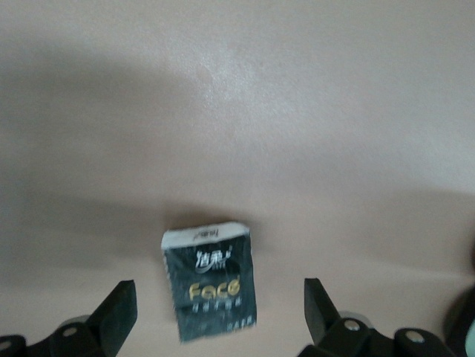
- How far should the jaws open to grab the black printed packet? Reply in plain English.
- To grasp the black printed packet, the gripper must open about 49 millimeters.
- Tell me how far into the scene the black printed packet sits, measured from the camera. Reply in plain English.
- The z-distance from the camera to the black printed packet is 168 millimeters.
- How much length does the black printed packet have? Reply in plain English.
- In the real world, the longest dimension of the black printed packet is about 71 millimeters.
